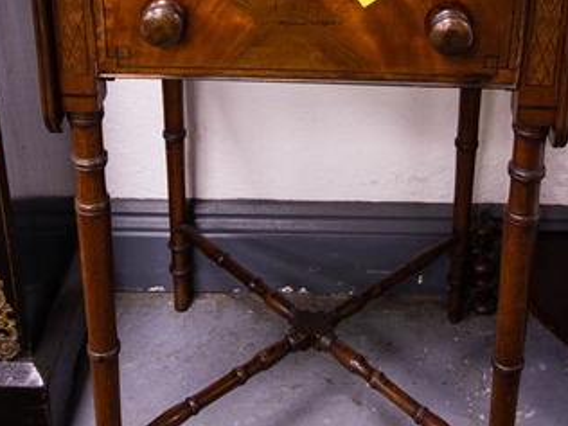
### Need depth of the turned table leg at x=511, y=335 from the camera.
It's about 1.8 metres away.

